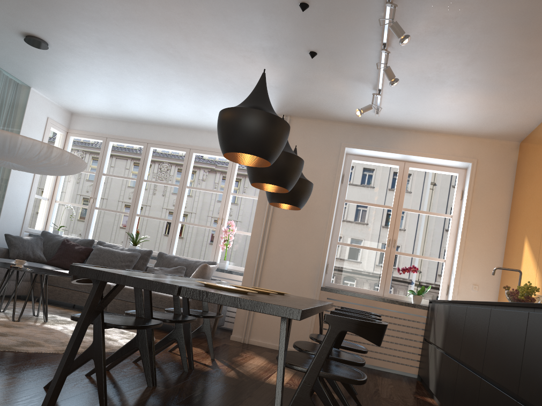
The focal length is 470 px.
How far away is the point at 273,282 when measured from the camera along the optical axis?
5550 mm

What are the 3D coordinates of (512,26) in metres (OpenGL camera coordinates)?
(1.66, 1.21, -3.36)

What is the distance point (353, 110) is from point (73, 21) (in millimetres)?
2937

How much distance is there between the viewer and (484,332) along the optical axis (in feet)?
9.12

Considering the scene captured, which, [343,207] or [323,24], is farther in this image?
[343,207]

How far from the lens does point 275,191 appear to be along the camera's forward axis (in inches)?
138

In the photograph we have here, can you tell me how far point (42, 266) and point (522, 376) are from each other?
5.40 m

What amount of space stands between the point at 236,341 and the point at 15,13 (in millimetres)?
4025

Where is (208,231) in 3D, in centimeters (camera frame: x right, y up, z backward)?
(-824, -374, -6269)

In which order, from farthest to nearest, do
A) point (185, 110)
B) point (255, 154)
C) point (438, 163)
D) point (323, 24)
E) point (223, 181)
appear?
1. point (223, 181)
2. point (185, 110)
3. point (438, 163)
4. point (323, 24)
5. point (255, 154)

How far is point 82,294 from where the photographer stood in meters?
5.34

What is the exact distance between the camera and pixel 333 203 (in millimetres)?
5593

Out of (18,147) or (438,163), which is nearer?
(18,147)

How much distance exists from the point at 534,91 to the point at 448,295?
2.34 metres

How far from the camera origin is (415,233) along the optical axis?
54.2m

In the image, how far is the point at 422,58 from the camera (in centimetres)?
399

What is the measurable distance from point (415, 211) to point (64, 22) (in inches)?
166

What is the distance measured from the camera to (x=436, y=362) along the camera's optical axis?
13.5 ft

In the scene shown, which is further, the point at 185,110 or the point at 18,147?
the point at 185,110

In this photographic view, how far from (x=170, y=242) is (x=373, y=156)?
3.14 m

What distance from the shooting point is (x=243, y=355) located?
180 inches

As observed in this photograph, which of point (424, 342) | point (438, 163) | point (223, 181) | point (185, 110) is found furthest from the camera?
point (223, 181)

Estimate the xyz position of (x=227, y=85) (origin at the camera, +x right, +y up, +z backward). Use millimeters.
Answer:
(-483, 1287, -5317)
